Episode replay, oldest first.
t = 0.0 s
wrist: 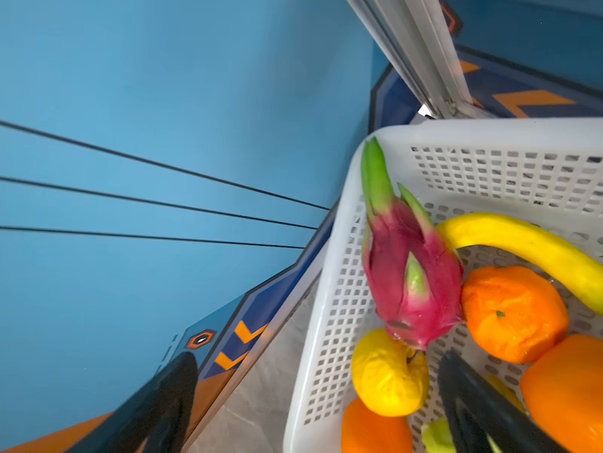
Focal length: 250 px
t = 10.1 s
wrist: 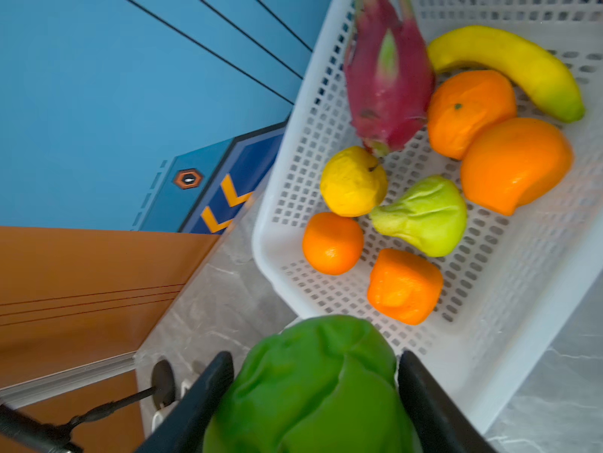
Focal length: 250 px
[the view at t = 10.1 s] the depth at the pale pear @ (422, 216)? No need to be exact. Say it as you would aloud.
Twenty-two centimetres
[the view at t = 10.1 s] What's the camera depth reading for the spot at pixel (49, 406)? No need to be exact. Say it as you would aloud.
Seventy-two centimetres
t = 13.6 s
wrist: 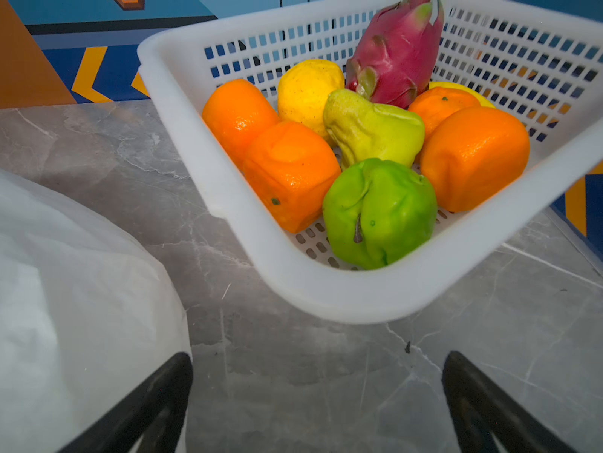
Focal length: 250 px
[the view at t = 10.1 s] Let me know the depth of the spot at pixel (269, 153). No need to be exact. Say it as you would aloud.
Forty-seven centimetres
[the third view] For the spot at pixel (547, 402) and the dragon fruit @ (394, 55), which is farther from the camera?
The dragon fruit @ (394, 55)
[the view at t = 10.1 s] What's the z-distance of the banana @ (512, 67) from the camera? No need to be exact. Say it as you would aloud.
Twenty centimetres
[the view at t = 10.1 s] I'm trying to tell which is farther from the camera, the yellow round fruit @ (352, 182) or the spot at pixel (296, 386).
The yellow round fruit @ (352, 182)
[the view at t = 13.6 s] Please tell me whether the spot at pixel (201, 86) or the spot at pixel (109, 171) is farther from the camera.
The spot at pixel (109, 171)
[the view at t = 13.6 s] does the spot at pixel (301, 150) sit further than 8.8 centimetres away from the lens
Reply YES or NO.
YES
